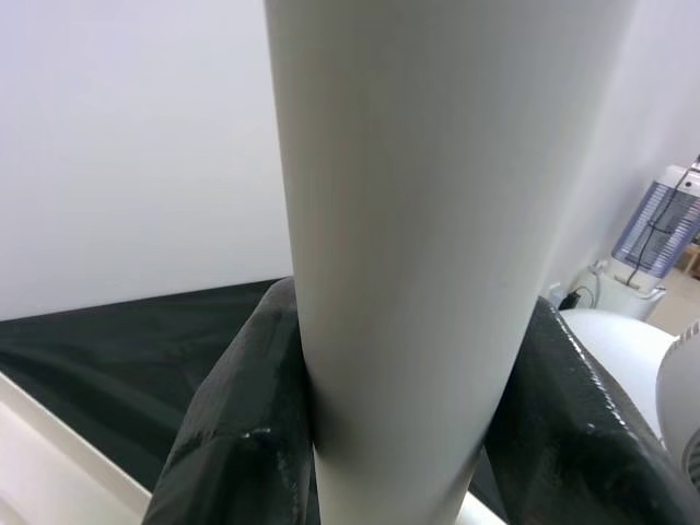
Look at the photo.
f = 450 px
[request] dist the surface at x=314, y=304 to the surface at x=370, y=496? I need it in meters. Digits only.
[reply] 0.038
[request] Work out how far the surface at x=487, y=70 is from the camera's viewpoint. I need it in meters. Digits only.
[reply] 0.044
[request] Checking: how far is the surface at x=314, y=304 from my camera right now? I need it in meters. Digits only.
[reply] 0.059
